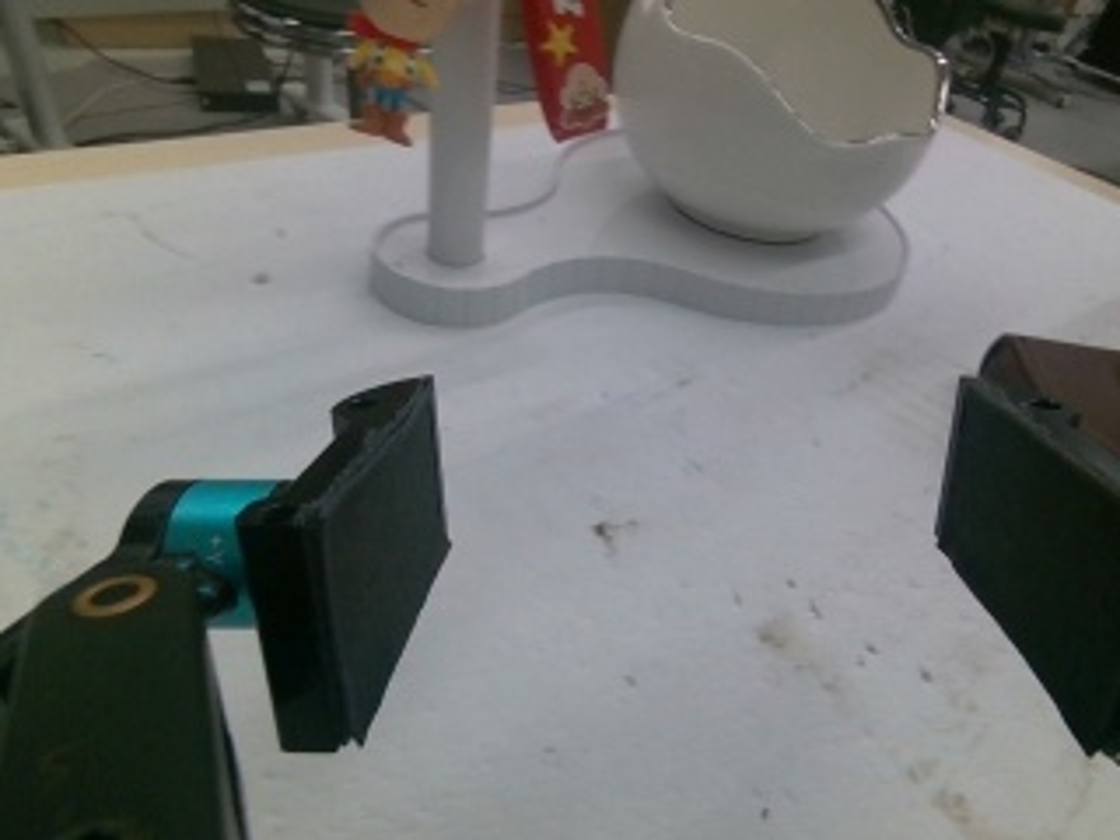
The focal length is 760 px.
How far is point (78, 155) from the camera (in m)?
0.306
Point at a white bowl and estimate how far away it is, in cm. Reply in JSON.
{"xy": [778, 99], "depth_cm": 26.2}
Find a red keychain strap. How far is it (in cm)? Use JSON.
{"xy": [572, 61], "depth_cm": 21.3}
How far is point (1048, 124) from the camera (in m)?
3.242
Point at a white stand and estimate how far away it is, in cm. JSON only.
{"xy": [593, 236], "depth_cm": 30.5}
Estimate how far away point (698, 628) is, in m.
0.186
